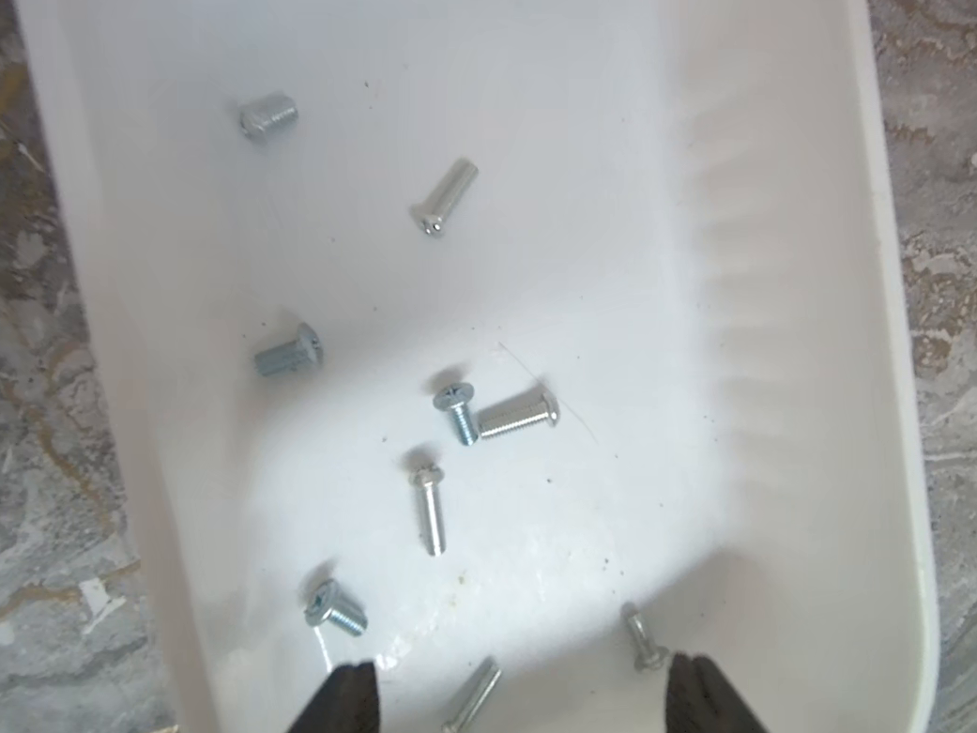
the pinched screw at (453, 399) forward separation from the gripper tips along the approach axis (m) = 0.09
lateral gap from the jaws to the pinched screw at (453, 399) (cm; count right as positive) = -2
